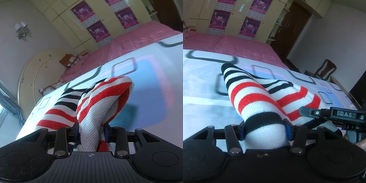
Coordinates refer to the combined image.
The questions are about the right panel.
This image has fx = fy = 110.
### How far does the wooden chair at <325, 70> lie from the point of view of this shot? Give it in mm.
~2406mm

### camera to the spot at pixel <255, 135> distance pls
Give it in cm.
~10.8cm

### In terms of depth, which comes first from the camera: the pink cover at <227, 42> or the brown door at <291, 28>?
The pink cover

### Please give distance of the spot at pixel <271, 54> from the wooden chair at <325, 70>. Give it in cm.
~157.1cm

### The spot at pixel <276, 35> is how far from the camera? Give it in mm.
~2883mm

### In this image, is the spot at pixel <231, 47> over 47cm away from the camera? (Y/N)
Y

